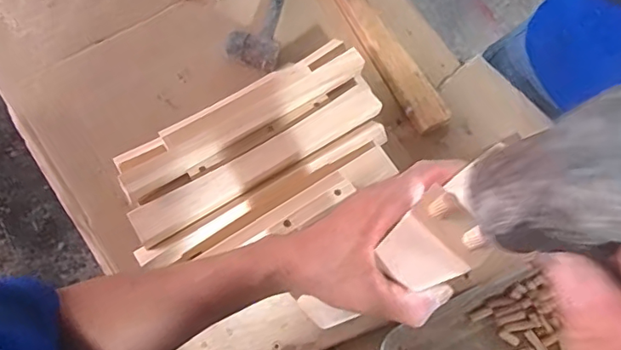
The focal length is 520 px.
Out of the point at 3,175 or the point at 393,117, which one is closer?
the point at 393,117

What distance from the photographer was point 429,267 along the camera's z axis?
12.91 inches

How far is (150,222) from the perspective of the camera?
63.6 centimetres

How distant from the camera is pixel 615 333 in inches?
7.26

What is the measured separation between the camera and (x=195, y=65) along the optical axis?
0.761m

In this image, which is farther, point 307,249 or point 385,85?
point 385,85

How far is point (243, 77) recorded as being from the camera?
77.1 centimetres

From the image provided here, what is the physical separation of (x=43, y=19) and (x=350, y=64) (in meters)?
0.475

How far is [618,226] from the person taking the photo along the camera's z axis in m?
0.172

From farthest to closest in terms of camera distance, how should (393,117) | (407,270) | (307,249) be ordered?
(393,117), (307,249), (407,270)

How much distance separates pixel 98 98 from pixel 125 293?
1.349 feet

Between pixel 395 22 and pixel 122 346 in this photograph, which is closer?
pixel 122 346

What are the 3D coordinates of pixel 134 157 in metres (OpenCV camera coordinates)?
(-0.231, -0.024, 0.664)

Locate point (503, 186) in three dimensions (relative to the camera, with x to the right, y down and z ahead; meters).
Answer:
(0.072, 0.004, 0.206)

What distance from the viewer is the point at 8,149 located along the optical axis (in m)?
1.444

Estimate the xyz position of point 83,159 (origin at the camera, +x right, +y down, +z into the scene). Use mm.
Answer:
(-318, -21, 701)

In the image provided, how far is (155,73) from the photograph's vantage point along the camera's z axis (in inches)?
29.66

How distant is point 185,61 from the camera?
0.760 m

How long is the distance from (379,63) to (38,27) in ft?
1.735

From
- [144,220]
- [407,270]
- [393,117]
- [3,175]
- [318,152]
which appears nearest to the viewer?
[407,270]

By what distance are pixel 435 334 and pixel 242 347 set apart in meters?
0.247

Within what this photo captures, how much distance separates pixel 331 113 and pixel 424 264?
0.425 m

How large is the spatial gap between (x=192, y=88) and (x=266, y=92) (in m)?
0.124
